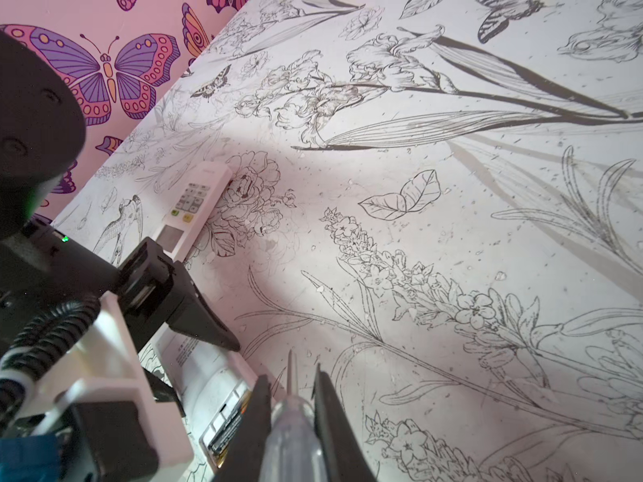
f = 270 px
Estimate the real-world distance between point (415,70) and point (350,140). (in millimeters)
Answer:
102 mm
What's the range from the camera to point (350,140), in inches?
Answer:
11.2 in
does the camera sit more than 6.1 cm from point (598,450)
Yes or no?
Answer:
Yes
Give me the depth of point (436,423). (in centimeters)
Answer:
16.6 cm
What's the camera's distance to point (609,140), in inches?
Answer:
8.1 in
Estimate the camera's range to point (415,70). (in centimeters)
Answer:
29.9 cm
